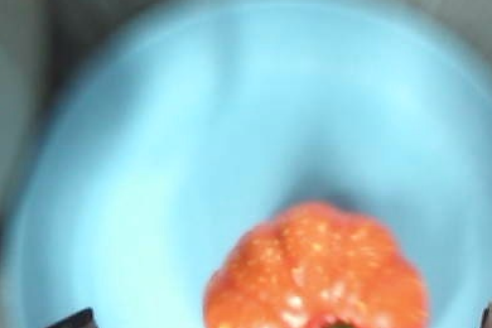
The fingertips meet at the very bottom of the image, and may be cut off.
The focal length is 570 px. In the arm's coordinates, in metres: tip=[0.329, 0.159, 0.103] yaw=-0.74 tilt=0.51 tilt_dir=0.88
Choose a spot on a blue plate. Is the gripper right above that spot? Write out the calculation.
Blue plate: pixel (256, 96)
Going straight down, the gripper lands at: (292, 316)
Error right in the picture ≈ -0.017 m
Error up in the picture ≈ 0.087 m
Picture right, in the arm's axes = (cos(yaw), sin(yaw)) = (cos(-0.74), sin(-0.74)) = (0.738, -0.674)
Picture up, in the arm's axes = (-sin(yaw), cos(yaw)) = (0.674, 0.738)
Move = error right * picture right + error up * picture up = -0.017 * (0.738, -0.674) + 0.087 * (0.674, 0.738) = (0.046, 0.076) m
Target = tip + move = (0.329, 0.159) + (0.046, 0.076) = (0.375, 0.235) m
Length of the move = sqrt(0.046^2 + 0.076^2) = 0.089 m
Lined up (within 0.02 m)? 0.089 >= 0.02, so no
